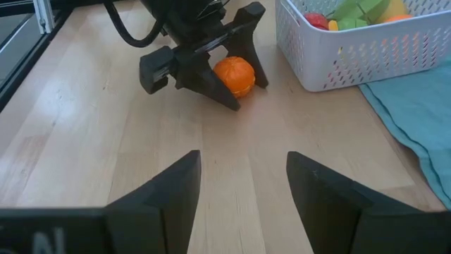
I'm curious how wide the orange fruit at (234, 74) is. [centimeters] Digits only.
5.0
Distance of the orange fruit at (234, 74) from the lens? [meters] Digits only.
0.264
